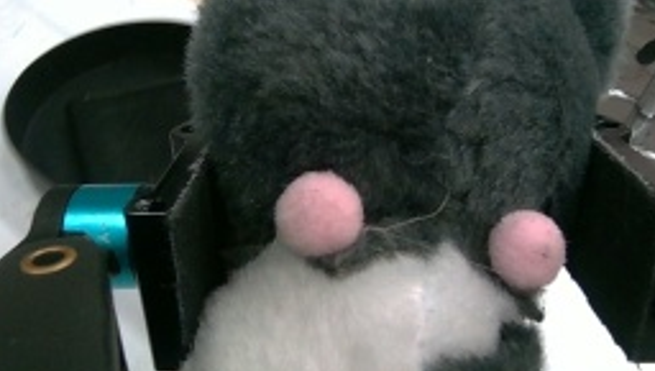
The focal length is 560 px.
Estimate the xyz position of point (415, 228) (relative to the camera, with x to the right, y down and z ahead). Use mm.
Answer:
(13, 6, 82)

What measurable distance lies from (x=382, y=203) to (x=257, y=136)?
0.84 inches

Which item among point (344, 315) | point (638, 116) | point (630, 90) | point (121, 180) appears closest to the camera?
point (344, 315)

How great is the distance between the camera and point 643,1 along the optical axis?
0.839 metres

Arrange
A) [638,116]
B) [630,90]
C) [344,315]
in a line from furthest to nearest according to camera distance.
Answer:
[630,90]
[638,116]
[344,315]

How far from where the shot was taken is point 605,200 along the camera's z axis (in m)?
0.090

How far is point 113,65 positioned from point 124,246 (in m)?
0.342

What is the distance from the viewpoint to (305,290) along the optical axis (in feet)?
0.262

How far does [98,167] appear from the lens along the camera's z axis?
1.046 ft

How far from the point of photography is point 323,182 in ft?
0.261

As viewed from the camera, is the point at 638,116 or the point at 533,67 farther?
the point at 638,116

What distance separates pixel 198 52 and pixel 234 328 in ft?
0.139

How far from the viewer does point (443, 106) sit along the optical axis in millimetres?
80

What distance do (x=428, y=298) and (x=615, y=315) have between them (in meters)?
0.035

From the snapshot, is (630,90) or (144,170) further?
(630,90)

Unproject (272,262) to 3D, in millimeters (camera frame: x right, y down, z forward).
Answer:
(-8, 12, 85)

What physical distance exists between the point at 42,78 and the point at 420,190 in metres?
0.344

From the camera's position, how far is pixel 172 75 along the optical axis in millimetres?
391

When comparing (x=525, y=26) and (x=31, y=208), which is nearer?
(x=525, y=26)

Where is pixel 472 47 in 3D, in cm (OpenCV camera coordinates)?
(2.1, -2.0, 8.0)

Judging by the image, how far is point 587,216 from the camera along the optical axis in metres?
0.095

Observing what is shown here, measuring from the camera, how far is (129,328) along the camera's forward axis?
0.894ft
